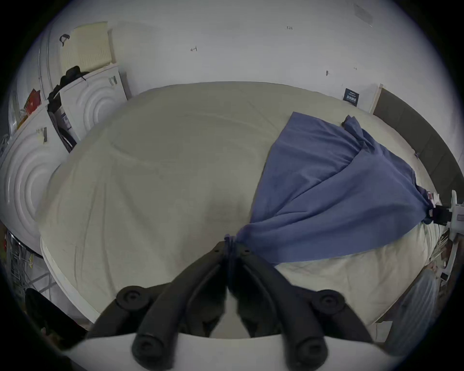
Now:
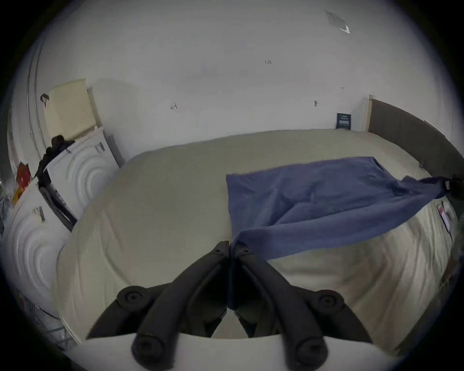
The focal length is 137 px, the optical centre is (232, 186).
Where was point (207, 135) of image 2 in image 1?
[220, 78]
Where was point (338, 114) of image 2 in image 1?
[347, 90]
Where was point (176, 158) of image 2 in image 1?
[189, 88]
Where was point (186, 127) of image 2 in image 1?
[201, 68]
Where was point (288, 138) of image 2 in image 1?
[296, 91]
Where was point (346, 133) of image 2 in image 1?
[350, 105]
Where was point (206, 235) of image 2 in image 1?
[220, 119]
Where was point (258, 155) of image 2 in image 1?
[268, 92]
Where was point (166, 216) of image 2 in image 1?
[182, 112]
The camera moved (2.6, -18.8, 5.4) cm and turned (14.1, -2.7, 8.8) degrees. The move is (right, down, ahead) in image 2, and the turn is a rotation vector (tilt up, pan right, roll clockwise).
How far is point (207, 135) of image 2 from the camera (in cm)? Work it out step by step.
Match in image 1: (220, 78)
Lens distortion: too large to triangulate
Estimated depth ~ 89.4 cm
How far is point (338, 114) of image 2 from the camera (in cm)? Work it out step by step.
Match in image 1: (347, 90)
Lens distortion: too large to triangulate
Estimated depth ~ 77.0 cm
